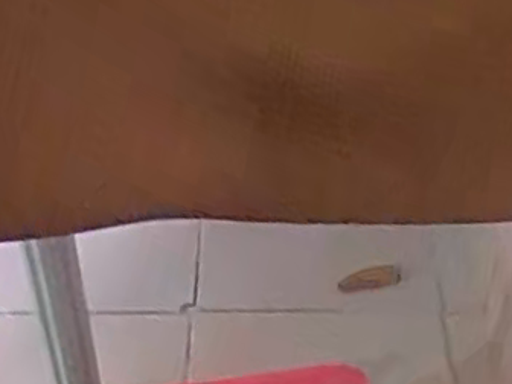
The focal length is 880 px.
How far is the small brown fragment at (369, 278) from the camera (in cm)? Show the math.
Opposite edges: (337, 285), (401, 273)
Actual size ≈ 7.9 cm
Size in pixels = √((401 − 337)² + (285 − 273)²) = 65 px
Distance from the camera = focal length × actual size ÷ size in pixels = 880 × 7.9 ÷ 65 = 107.0 cm
